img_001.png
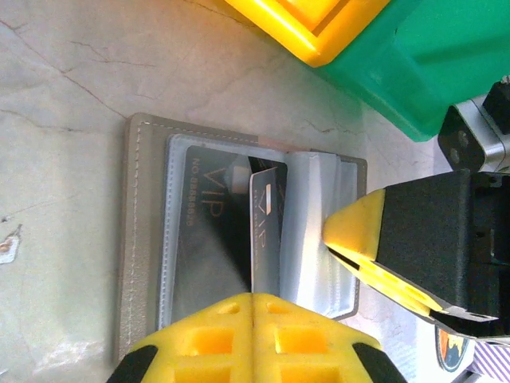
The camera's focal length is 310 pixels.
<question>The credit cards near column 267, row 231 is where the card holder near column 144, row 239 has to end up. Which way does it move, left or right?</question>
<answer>right</answer>
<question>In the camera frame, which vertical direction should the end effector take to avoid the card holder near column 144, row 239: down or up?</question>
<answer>down</answer>
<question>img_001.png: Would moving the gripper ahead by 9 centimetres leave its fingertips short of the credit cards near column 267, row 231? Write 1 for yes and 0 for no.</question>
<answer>0</answer>
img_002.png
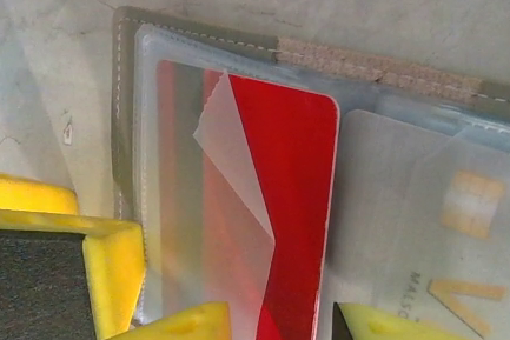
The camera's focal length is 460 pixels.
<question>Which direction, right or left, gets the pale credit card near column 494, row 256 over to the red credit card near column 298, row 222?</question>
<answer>left</answer>
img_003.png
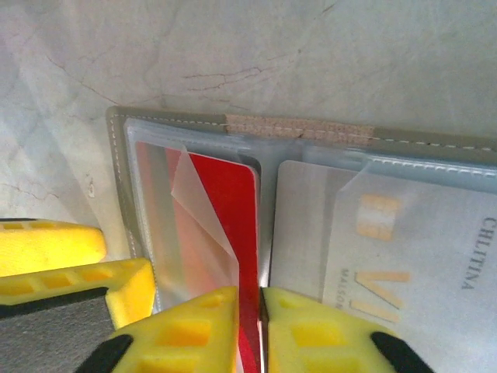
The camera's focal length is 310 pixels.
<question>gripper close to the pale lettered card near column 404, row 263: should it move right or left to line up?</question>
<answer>right</answer>
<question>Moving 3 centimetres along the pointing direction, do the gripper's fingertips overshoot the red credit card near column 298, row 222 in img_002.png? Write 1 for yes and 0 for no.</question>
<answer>1</answer>
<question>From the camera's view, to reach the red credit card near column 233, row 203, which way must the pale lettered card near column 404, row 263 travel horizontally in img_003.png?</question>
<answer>left</answer>
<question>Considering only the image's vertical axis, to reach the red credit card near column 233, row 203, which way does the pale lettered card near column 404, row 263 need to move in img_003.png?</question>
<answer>up</answer>
